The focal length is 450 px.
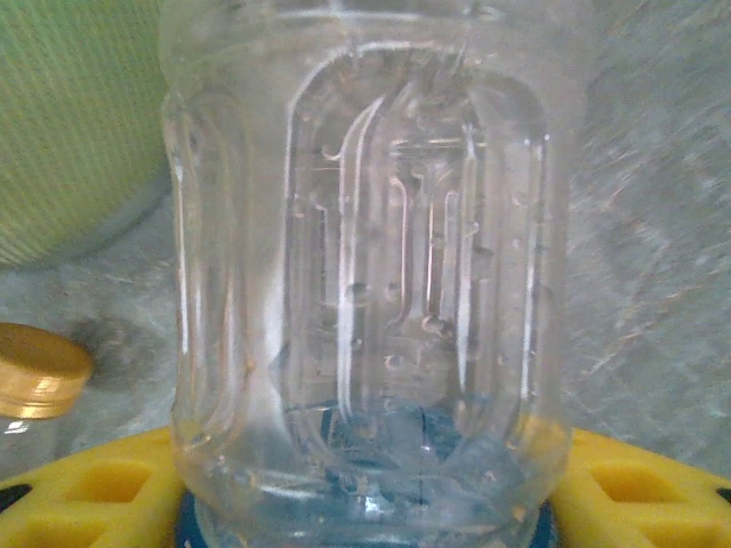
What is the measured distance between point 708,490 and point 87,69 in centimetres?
15.8

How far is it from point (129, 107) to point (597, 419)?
18.7 cm

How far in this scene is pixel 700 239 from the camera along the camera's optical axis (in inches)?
6.10

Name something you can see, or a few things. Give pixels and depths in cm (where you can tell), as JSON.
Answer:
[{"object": "bin", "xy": [69, 125], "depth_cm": 12.2}, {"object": "clear bottle", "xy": [366, 263]}]

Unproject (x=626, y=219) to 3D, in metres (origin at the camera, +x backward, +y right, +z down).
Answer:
(-0.159, 0.092, -0.018)

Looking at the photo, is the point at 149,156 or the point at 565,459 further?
the point at 149,156

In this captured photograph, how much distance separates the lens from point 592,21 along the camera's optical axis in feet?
0.54

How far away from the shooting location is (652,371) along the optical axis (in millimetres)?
155

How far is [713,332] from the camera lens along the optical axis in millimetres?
153

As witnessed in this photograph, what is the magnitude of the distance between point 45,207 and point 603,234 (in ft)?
0.61

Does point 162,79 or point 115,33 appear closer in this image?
point 115,33

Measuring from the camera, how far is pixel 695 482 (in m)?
0.07

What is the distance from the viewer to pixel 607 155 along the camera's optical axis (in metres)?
0.16

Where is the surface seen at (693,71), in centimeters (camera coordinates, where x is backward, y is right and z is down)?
(-15.8, 11.6, -7.1)

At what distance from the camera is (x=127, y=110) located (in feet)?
0.45

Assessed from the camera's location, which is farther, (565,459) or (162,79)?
(162,79)

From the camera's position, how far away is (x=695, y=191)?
0.16 meters

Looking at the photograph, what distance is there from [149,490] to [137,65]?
0.393 feet
